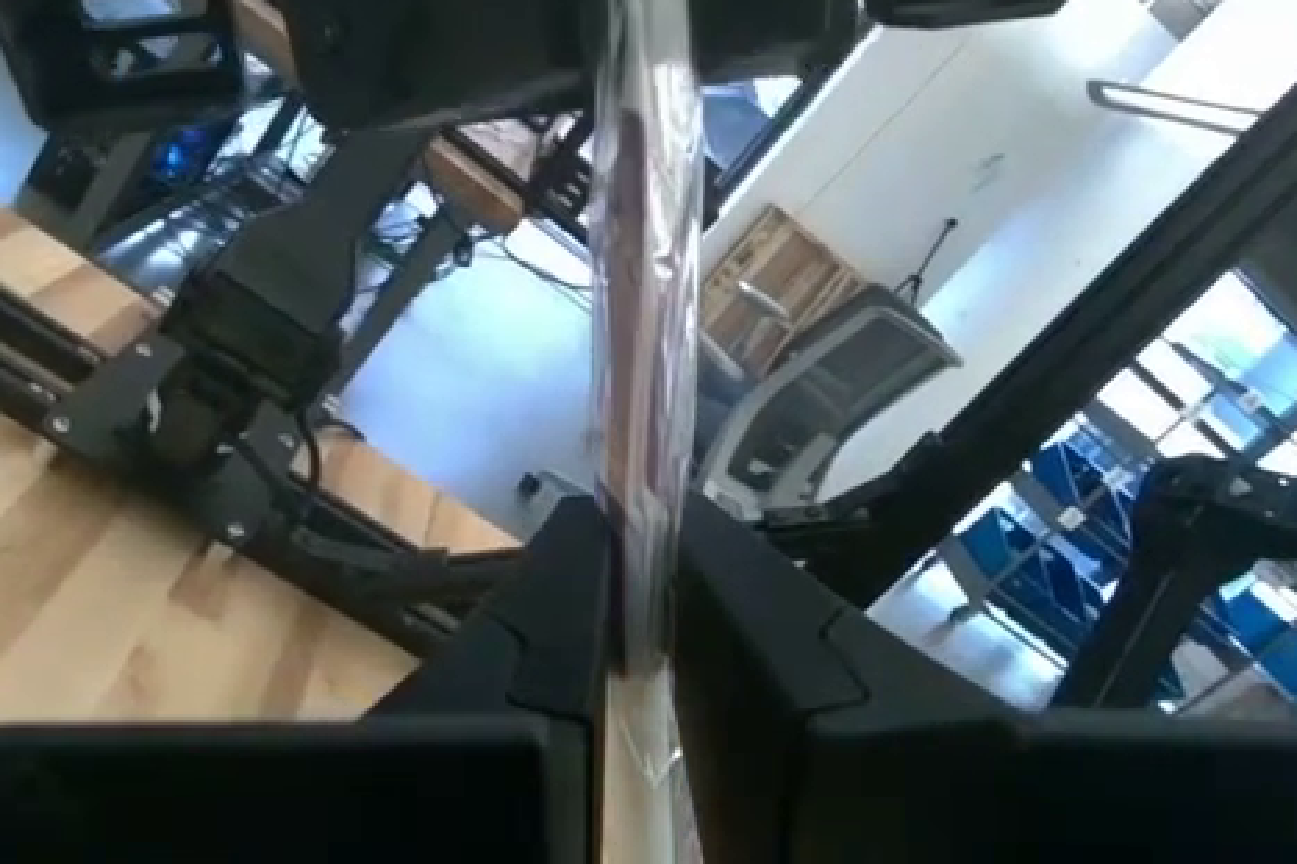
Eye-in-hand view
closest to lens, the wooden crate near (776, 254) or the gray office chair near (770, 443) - the gray office chair
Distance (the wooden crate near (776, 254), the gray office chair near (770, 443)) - 276 centimetres
